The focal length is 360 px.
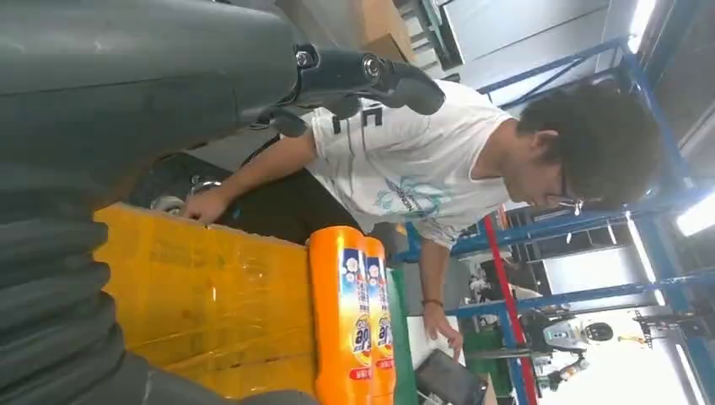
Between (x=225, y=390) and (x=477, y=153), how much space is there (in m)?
0.531

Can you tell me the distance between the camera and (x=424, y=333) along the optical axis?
0.974 meters

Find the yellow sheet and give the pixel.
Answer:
[210,296]

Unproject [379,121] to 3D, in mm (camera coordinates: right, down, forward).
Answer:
(30, -148, 647)

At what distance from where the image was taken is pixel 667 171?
219.3 centimetres

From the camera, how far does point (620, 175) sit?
1.713 feet

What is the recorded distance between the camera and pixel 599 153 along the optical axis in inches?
20.68

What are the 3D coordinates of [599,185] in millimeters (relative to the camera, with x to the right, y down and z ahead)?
(355, -29, 537)

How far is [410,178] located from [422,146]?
7.7 cm

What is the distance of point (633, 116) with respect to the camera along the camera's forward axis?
51.6 centimetres

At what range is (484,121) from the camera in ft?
2.095

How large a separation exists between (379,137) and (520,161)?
246 mm

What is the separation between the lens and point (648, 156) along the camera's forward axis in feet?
1.677

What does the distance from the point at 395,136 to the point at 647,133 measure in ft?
1.231

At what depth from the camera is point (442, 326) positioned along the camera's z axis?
1.000 meters
